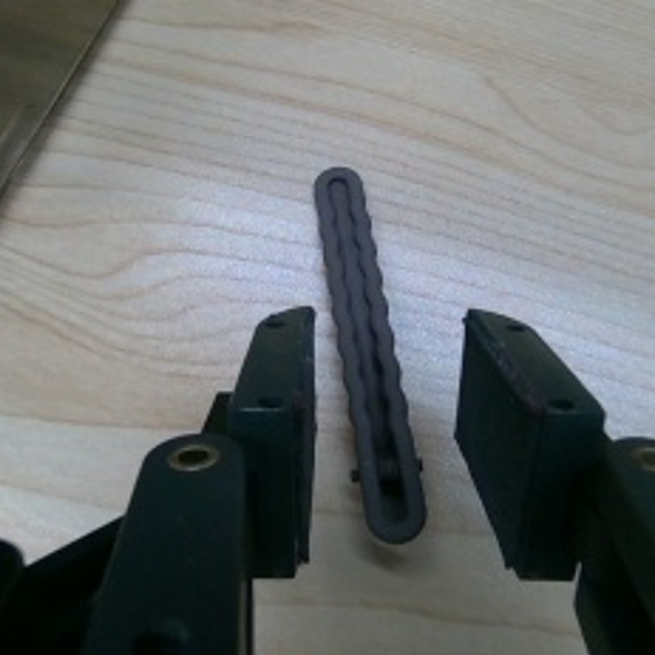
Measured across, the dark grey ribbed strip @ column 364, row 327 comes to 1.1 cm.
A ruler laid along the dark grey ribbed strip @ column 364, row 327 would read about 8.1 cm.
